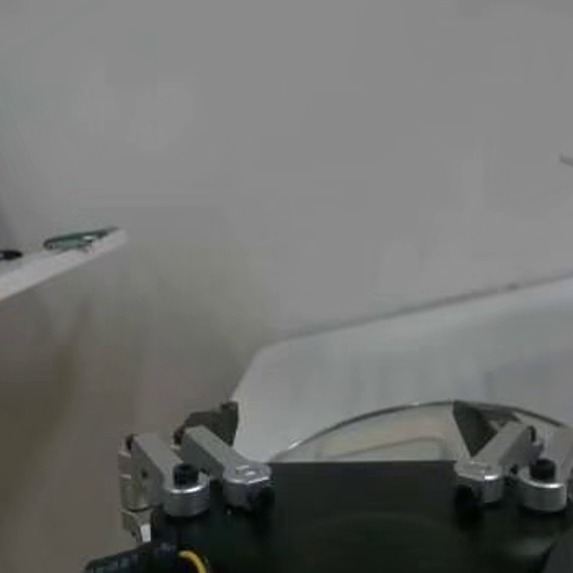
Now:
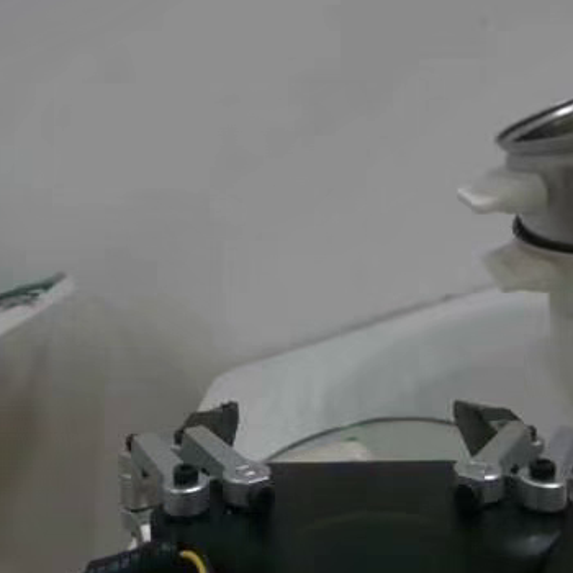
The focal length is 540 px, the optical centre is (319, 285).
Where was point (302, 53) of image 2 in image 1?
[382, 11]
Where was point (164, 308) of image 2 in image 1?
[213, 272]
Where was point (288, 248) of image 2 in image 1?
[348, 219]
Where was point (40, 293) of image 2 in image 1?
[93, 240]
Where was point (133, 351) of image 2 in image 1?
[177, 313]
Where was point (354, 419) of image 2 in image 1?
[413, 400]
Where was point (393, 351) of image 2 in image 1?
[454, 335]
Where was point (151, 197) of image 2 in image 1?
[210, 155]
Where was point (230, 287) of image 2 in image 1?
[282, 255]
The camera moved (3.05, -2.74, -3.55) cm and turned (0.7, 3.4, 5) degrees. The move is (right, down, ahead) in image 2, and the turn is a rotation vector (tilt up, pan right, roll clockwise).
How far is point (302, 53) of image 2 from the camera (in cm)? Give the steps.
Match in image 1: (382, 11)
Lens distortion: small
With the camera's turn undone = (382, 11) rotated by (-0.7, -3.4, -5) degrees = (326, 17)
Disparity in y = 17 - 53 = -36 px
Pixels from centre = 17 - 285 = -268 px
Depth = (focal length × move down - pixels from centre × move ahead) / disparity = (540 × (-2.74) - (-268) × (-3.55)) / (-36) = (-1479.6 - 951.4) / (-36) = -2431 / (-36) = 67.5 cm
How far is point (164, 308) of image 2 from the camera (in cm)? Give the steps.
Match in image 1: (213, 272)
Lens distortion: small
With the camera's turn undone = (213, 272) rotated by (-0.7, -3.4, -5) degrees = (179, 289)
Disparity in y = 289 - 308 = -19 px
Pixels from centre = 289 - 285 = 4 px
Depth = (focal length × move down - pixels from centre × move ahead) / disparity = (540 × (-2.74) - 4 × (-3.55)) / (-19) = (-1479.6 - (-14.2)) / (-19) = -1465.4 / (-19) = 77.1 cm
